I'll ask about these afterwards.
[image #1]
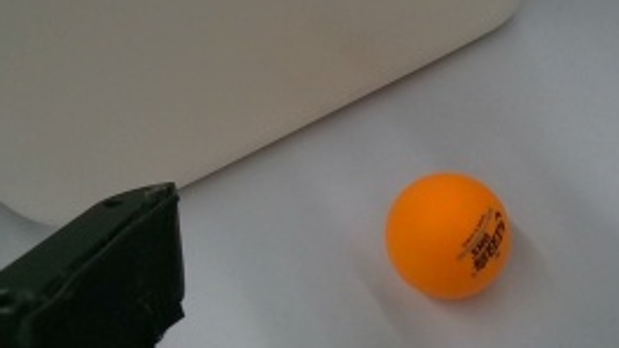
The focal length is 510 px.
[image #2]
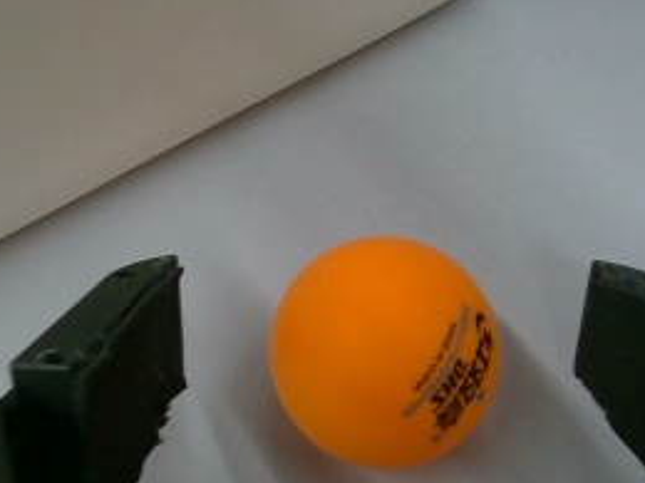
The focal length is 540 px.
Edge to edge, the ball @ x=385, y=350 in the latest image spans 38 mm.
